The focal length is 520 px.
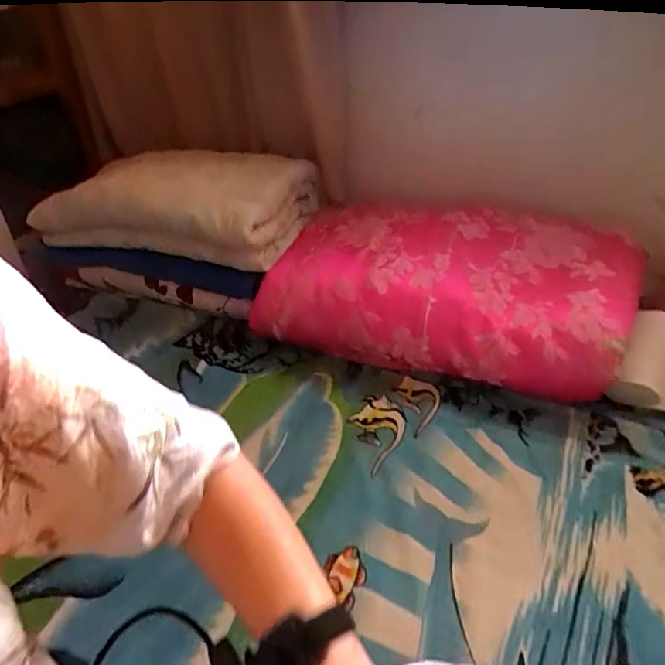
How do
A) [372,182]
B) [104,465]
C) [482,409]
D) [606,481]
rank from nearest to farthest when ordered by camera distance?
[104,465] → [606,481] → [482,409] → [372,182]

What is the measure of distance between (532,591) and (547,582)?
0.067ft

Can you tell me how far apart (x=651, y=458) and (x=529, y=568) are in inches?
9.36

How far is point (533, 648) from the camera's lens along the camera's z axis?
53.0cm

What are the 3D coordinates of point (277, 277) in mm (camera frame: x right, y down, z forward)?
(-92, -94, 887)

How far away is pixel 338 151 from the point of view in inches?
37.63

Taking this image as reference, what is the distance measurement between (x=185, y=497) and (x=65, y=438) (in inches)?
4.36

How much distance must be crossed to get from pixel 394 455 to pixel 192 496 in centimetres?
39.9

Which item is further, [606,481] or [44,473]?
[606,481]

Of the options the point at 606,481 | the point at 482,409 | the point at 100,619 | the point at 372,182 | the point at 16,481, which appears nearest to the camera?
the point at 16,481

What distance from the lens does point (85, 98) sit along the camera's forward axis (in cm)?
113.0

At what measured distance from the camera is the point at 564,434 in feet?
2.36

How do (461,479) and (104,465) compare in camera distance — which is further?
(461,479)

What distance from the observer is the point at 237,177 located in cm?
91.9

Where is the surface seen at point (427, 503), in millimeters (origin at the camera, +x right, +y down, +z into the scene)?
(120, 218, 665)

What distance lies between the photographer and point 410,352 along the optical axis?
30.88 inches

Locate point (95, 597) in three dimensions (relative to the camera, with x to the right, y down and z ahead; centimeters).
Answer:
(-27.1, 30.3, 59.9)

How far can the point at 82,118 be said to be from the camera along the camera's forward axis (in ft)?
3.74

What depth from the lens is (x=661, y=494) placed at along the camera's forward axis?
25.35 inches

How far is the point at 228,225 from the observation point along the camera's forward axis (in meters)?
0.85

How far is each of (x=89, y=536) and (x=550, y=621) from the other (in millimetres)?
474

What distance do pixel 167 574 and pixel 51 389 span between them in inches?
17.10
